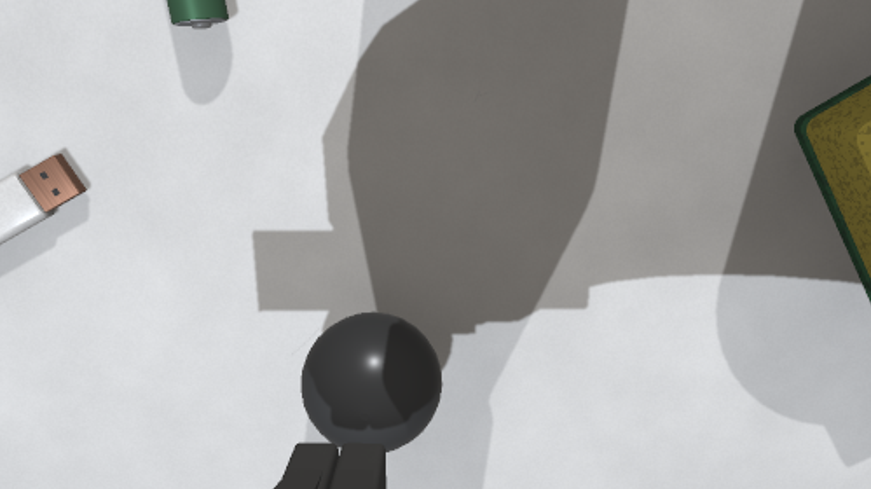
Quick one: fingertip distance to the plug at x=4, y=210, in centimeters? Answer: ~12.4 cm
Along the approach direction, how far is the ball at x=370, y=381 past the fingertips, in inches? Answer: ~1.0 in
